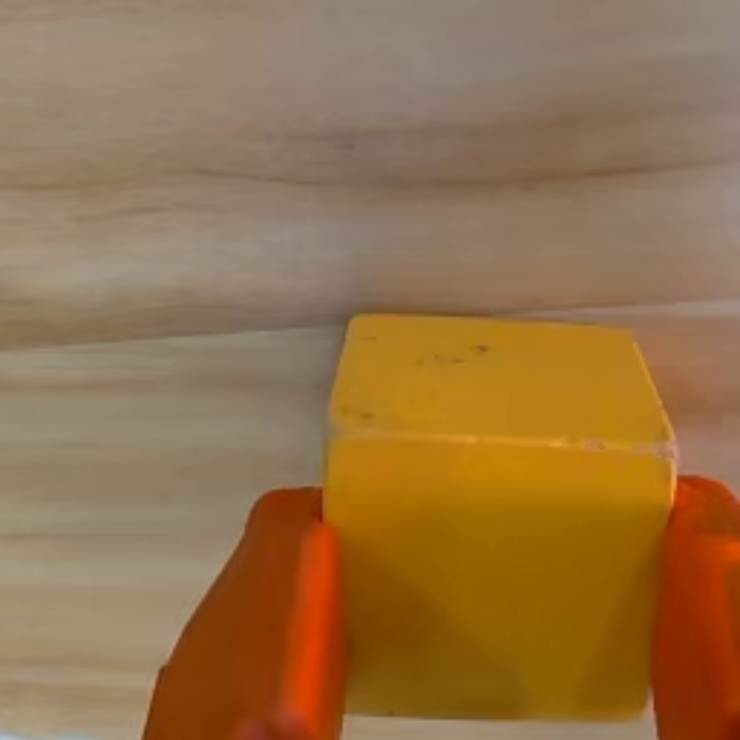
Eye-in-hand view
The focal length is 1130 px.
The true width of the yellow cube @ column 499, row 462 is 3.9 centimeters.
